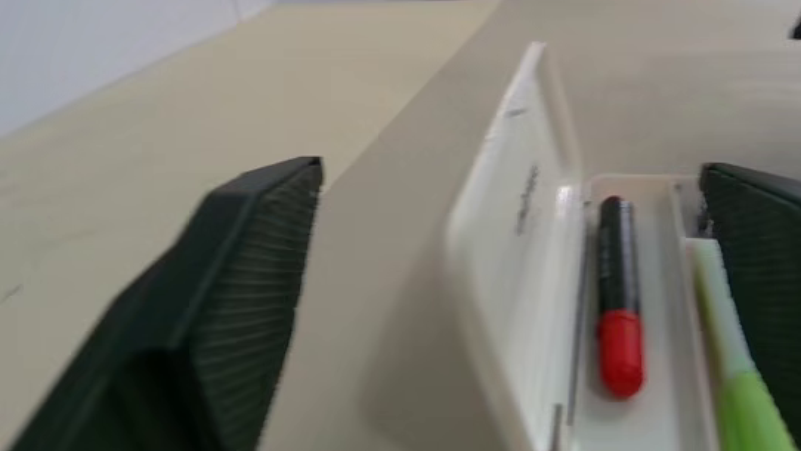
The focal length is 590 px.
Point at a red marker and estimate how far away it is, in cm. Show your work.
Pixel: (618, 290)
Opposite edges: (598, 298), (638, 296)
Span in pixels = sqrt((638 - 598)^2 + (298 - 296)^2) = 40 px
Actual span: about 1.7 cm
Depth = focal length * actual span / span in pixels = 590 * 1.7 / 40 = 25.1 cm
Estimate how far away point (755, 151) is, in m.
0.37
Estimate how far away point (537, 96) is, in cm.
26.0
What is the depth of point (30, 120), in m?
0.57
